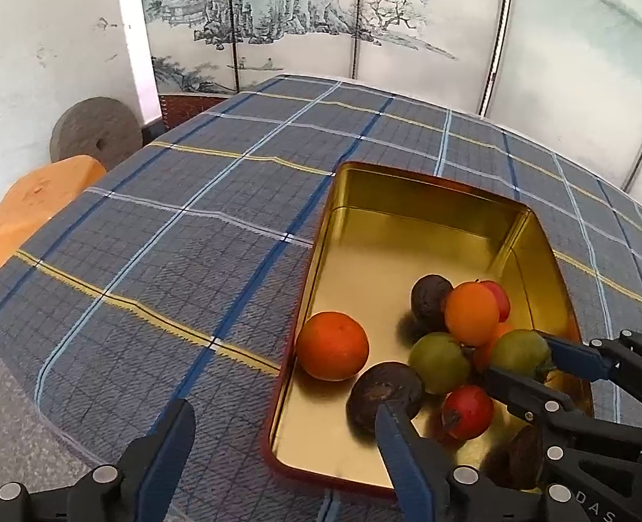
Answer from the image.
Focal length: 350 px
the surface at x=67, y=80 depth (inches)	41
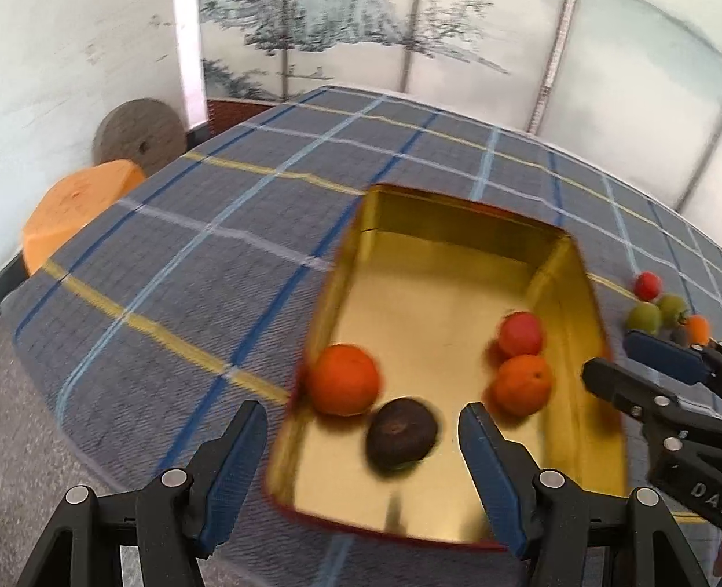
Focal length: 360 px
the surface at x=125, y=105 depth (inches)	42
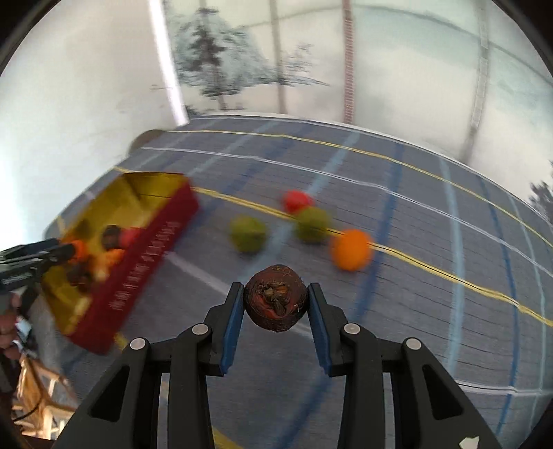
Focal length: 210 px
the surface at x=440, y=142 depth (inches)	21
